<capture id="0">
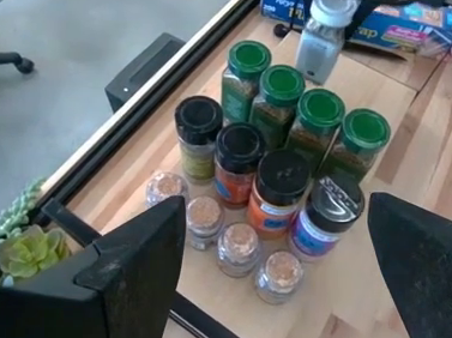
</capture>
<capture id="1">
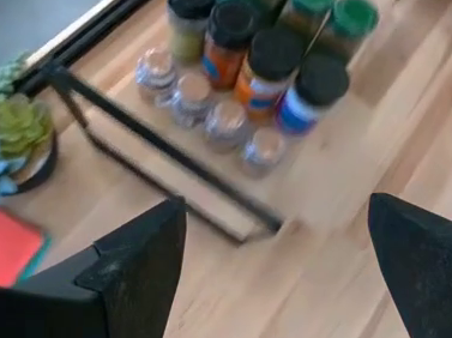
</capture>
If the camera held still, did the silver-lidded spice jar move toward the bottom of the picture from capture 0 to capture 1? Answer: no
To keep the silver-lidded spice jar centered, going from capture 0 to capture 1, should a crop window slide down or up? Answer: up
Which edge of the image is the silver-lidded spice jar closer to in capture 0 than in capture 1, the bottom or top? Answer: bottom
